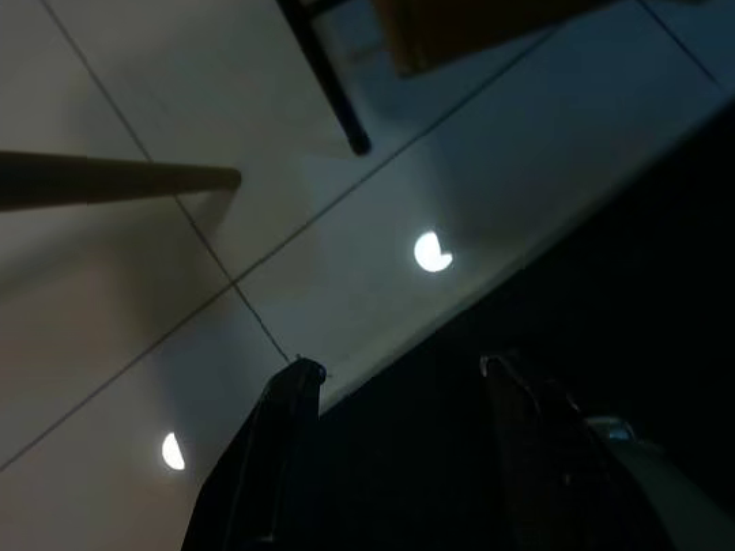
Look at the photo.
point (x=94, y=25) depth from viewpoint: 79.1 centimetres
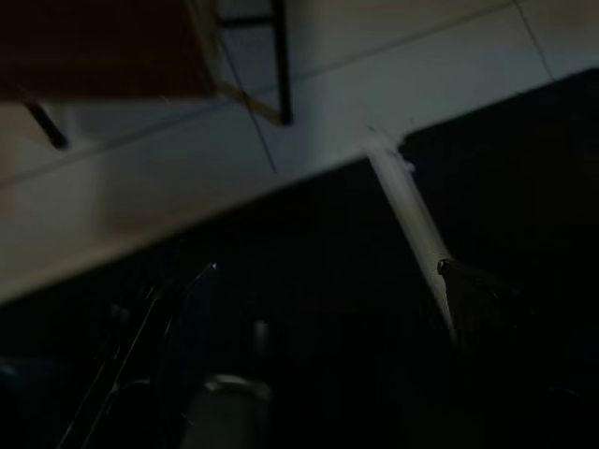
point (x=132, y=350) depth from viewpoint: 7.8 centimetres
